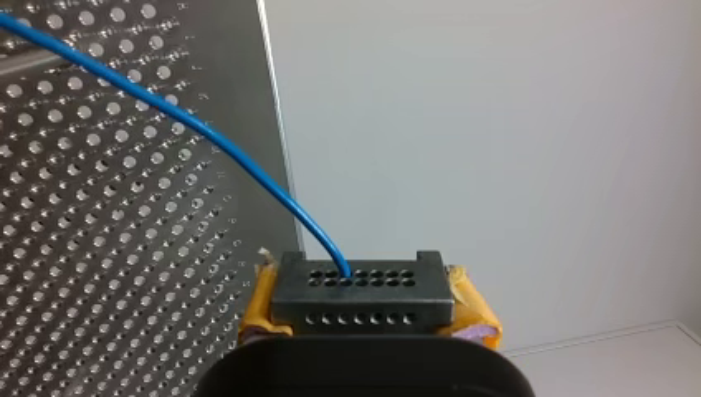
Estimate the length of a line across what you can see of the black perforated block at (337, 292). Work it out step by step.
Actual span ≈ 4.0 cm
Edges: (273, 292), (448, 292)
Apparent span = 448 − 273 = 175 px
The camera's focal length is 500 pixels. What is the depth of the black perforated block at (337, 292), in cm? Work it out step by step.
Distance from the camera = focal length × actual span ÷ apparent span = 500 × 4.0 ÷ 175 = 11.4 cm
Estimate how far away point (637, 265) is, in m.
1.325
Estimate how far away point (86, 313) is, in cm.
41.6
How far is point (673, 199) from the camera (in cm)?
126.0
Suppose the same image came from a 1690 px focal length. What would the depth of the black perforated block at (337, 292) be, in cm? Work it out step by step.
Distance from the camera = focal length × actual span ÷ apparent span = 1690 × 4.0 ÷ 175 = 38.6 cm
